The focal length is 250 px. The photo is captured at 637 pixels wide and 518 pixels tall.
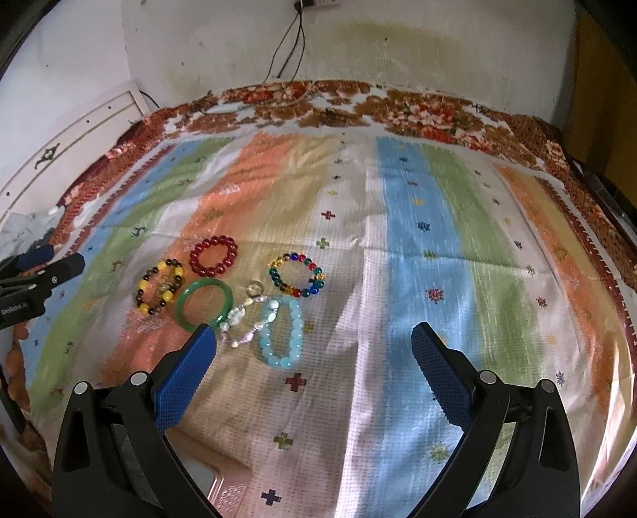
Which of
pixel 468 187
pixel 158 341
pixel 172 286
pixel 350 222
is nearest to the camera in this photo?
pixel 158 341

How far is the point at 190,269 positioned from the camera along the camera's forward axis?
0.300 m

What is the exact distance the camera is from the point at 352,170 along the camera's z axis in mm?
437

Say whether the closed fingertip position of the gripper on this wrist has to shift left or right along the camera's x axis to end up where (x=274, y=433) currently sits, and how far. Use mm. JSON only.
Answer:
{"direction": "left", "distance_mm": 38}

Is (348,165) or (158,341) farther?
(348,165)

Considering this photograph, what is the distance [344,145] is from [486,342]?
0.486m

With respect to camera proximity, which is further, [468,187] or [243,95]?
[243,95]

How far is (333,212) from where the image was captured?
1.167 ft

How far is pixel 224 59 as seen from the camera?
0.717m

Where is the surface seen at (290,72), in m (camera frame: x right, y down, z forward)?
(-0.109, -0.753, 0.762)

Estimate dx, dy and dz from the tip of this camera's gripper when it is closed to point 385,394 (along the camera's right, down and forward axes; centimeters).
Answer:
(6.0, 8.5, 6.4)

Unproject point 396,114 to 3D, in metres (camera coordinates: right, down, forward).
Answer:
(0.252, -0.465, 0.652)

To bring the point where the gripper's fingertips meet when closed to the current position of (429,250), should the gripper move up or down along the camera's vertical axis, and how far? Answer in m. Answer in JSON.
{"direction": "up", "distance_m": 0.051}

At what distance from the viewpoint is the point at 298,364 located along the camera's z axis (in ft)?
0.719

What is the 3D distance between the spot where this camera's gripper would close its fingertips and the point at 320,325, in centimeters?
11.8

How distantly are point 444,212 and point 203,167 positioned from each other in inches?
20.00

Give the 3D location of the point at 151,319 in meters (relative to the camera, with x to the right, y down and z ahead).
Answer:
(-0.204, 0.072, 0.245)

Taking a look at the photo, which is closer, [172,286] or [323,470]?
[323,470]

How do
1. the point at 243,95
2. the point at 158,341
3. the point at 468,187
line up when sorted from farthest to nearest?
the point at 243,95 → the point at 468,187 → the point at 158,341

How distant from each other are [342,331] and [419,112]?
75.9 centimetres

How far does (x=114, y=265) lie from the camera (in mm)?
304

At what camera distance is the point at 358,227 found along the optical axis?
12.96 inches

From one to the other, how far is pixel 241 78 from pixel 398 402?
1156 millimetres

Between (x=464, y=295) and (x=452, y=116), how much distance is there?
28.13 inches

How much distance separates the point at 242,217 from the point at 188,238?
0.092 metres

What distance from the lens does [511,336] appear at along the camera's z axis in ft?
0.706

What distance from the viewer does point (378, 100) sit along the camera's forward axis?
685 millimetres
